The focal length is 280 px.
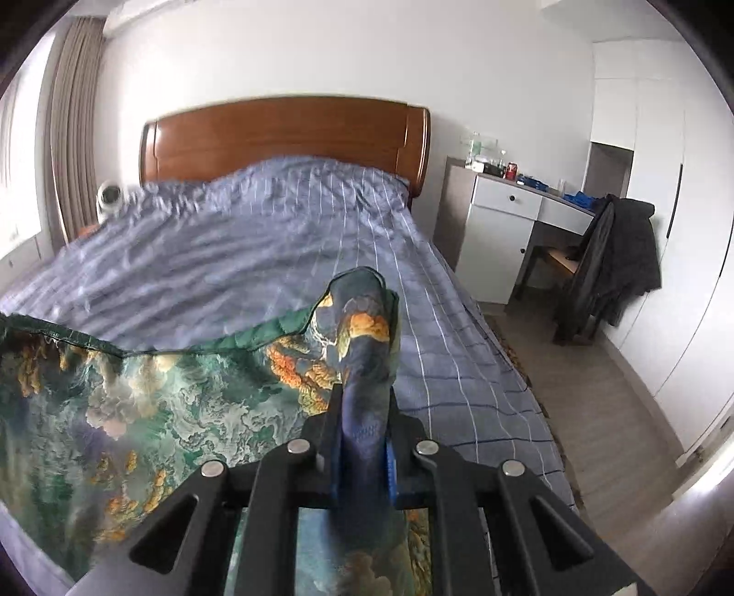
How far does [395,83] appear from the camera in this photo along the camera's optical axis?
1225mm

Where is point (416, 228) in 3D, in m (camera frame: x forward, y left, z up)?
(0.934, -0.192, 0.307)

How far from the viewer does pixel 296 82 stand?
1.19m

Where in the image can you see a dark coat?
(610, 266)

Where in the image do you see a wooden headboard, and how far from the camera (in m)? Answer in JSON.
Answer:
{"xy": [285, 133], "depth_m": 1.283}

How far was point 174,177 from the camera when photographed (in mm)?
1315

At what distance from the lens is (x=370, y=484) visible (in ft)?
0.26

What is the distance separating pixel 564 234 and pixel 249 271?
6.240 feet

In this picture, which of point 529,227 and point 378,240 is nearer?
point 378,240

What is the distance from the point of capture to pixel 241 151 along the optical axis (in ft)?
4.25

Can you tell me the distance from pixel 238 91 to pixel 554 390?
2.40 m

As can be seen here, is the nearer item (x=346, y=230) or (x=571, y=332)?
(x=346, y=230)

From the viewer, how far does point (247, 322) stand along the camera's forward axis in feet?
1.48

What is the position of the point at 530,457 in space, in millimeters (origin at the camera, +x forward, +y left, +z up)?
(261, -202, -168)

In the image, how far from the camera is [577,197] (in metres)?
1.46

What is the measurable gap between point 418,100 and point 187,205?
140.2cm

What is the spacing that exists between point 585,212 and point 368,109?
1399mm

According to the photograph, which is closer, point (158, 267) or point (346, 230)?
point (158, 267)

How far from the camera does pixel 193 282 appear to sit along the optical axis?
1.792 ft

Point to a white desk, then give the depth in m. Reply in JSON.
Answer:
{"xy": [509, 229], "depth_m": 1.287}
